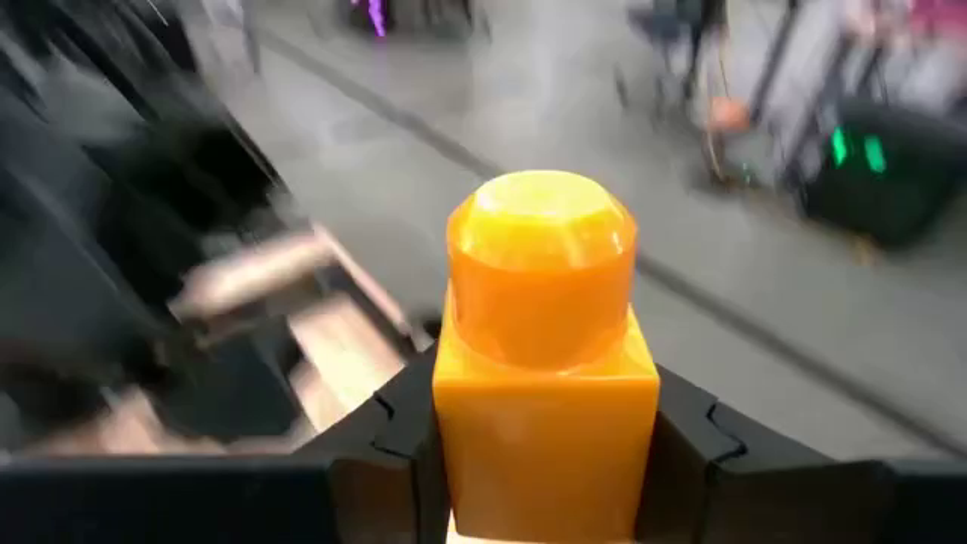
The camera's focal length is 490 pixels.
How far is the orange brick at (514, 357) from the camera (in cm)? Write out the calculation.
Real span ≈ 3.2 cm
Opposite edges: (437, 357), (651, 357)
Span in the image = 651 − 437 = 214 px
Depth = focal length × real span / span in the image = 490 × 3.2 / 214 = 7.3 cm
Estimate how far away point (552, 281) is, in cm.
6.5
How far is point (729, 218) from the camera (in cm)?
244.0
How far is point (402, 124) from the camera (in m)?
3.217
